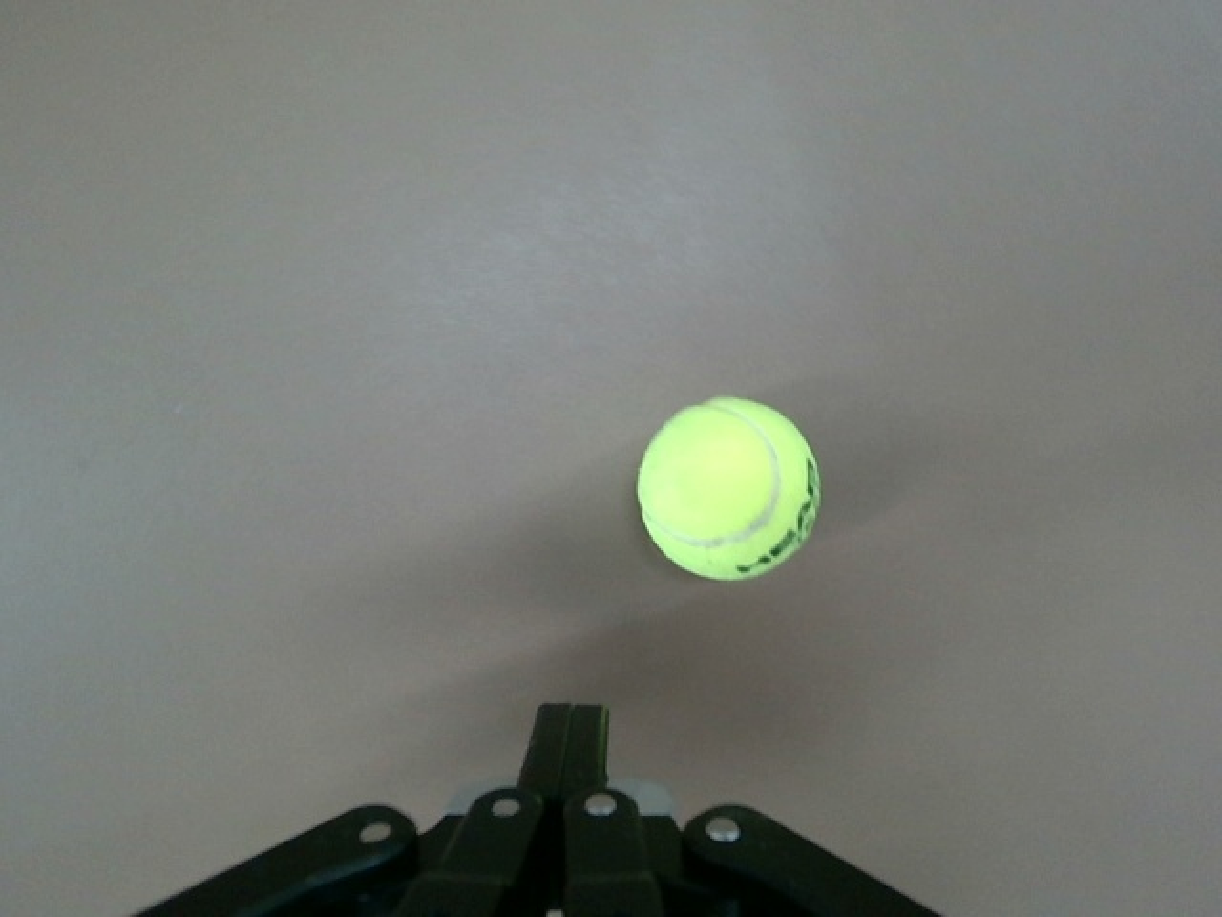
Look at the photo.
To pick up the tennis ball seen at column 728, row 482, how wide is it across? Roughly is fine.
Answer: roughly 6 cm
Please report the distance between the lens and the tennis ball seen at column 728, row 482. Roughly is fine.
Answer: 26 cm.
